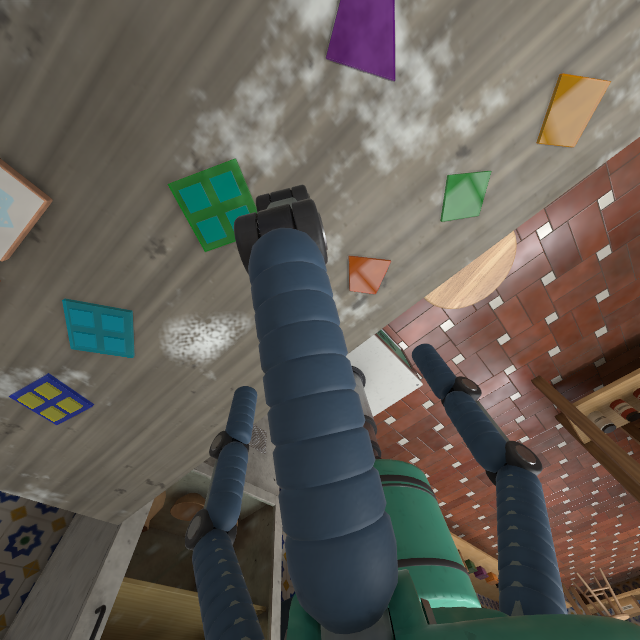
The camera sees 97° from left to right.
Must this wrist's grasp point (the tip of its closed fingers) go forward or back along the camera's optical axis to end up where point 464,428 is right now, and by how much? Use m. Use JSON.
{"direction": "back", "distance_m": 0.040}

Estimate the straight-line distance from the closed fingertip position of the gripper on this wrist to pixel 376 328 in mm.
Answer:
220

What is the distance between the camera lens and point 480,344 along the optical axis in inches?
61.22

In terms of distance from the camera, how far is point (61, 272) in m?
0.30

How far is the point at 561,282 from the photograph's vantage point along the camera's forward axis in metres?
1.40

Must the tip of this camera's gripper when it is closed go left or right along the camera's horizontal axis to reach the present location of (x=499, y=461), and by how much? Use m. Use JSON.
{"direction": "right", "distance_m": 0.076}

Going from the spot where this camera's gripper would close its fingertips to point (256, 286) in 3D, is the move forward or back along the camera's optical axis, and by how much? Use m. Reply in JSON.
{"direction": "back", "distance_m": 0.124}

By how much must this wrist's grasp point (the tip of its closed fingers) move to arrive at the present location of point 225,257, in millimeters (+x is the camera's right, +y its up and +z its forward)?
(-106, 76, 137)

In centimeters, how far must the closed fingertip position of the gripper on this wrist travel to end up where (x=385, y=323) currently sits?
22.1

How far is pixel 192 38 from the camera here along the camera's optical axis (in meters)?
0.22

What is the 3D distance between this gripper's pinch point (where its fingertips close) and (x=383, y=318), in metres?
0.22

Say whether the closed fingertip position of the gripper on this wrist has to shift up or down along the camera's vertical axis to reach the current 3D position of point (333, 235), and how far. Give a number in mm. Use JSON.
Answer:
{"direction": "up", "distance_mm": 100}

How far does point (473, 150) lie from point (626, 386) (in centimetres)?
200.3

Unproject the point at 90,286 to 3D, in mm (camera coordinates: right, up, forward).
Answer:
(-257, 38, 315)

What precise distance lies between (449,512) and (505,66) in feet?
10.51

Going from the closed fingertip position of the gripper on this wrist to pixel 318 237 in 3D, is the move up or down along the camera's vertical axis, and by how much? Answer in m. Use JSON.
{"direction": "up", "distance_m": 0.023}

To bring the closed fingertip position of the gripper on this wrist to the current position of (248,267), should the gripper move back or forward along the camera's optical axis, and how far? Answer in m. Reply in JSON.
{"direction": "back", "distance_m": 0.119}

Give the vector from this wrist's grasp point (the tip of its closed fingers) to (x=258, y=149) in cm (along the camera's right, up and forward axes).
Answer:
(-5.9, 16.6, 8.8)

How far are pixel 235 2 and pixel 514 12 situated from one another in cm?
22.6

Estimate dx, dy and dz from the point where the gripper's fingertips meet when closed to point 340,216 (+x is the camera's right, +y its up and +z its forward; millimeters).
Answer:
(21, 117, 126)
